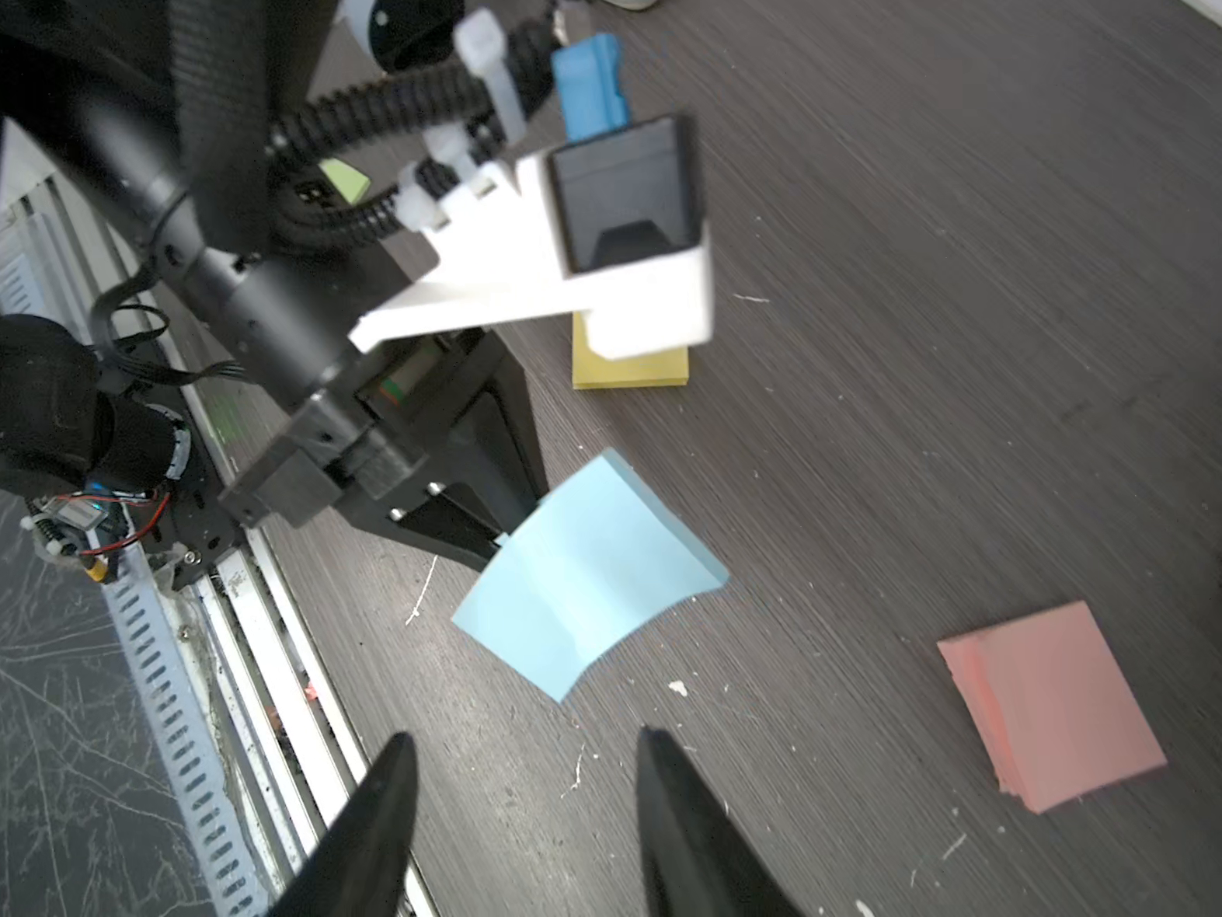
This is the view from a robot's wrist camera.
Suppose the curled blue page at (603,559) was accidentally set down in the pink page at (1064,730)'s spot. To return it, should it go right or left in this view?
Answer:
left
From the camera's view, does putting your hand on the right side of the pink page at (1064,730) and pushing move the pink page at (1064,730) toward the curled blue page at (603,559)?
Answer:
yes
